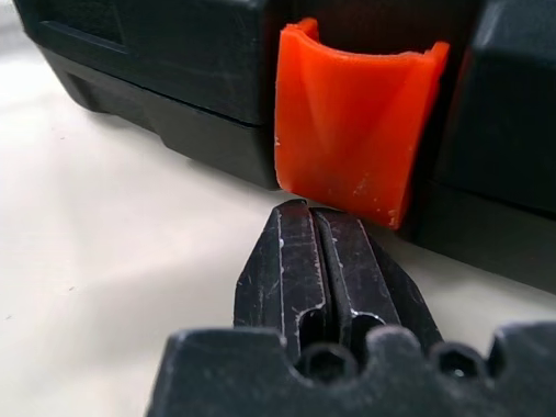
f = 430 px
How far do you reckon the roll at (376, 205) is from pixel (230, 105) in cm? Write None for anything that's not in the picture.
None
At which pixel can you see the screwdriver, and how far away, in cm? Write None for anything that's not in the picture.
None
What's the distance from my viewpoint to pixel (83, 362) in cm?
9.3 centimetres.
Distance of pixel (515, 272) from the lens in cm?
8.8 centimetres.
